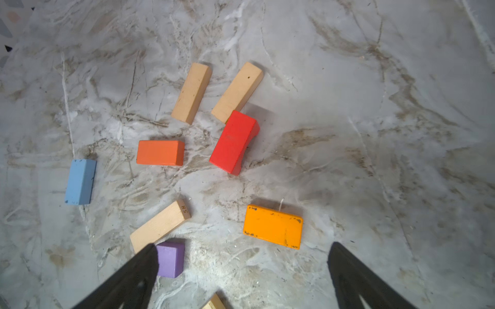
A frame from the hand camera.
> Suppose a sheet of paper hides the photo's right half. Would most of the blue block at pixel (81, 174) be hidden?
no
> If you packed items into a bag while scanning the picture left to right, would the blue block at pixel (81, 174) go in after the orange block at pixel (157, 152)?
no
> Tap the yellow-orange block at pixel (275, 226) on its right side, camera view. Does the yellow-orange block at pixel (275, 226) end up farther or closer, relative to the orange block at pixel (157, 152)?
closer
